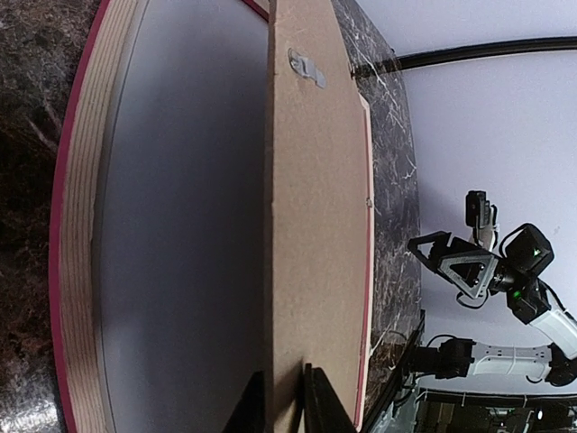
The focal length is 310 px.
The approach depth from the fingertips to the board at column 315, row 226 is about 36 mm.
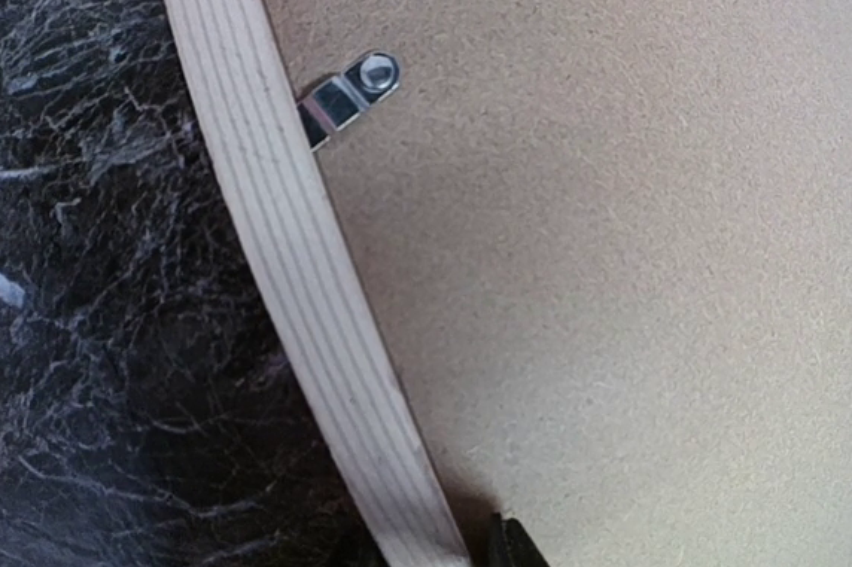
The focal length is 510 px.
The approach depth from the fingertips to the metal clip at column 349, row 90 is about 28 mm.
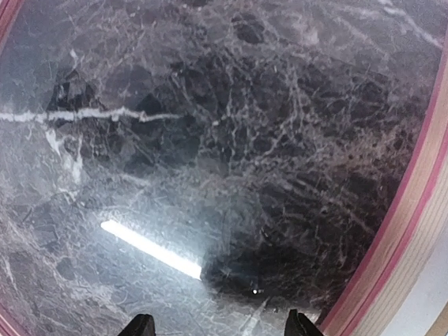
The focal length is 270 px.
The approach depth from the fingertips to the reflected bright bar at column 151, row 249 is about 45 mm.
